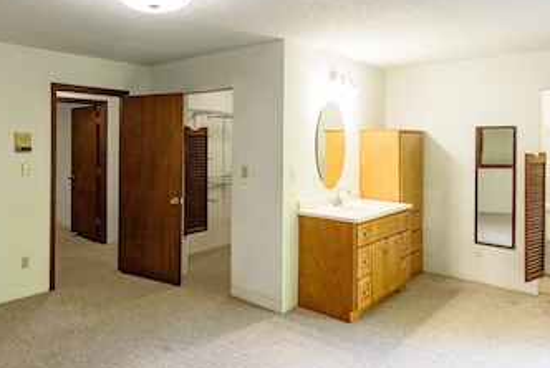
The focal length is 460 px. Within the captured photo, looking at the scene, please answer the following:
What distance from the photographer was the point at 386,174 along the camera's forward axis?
5046mm

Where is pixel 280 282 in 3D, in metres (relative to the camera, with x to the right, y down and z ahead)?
(0.01, 0.82, 4.04)

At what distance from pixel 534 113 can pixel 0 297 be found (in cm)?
523

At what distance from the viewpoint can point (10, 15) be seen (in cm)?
284

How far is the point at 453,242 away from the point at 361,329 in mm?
2018

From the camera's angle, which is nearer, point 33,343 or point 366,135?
point 33,343

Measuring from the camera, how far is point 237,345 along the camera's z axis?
3.37 metres

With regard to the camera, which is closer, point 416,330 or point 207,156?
point 416,330

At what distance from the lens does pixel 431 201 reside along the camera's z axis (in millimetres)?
5487

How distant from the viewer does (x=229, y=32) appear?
3.52 meters

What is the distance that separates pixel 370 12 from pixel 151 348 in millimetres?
2743

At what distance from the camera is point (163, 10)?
7.83 ft

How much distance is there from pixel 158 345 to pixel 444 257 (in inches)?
135

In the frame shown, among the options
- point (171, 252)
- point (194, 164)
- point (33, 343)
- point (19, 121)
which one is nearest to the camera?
point (33, 343)

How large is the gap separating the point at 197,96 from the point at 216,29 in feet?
7.83

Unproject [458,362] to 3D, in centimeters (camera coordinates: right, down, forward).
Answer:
(115, 115, 339)

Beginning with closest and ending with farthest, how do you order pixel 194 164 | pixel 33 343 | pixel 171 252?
pixel 33 343
pixel 171 252
pixel 194 164

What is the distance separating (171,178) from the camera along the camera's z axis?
4544 millimetres

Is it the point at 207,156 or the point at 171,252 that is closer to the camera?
the point at 171,252

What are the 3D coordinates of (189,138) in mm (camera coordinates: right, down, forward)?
(-1080, -570, 5540)

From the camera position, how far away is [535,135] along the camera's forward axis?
4.87 meters

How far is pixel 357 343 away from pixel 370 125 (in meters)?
2.62

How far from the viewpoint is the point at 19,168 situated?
3858 mm
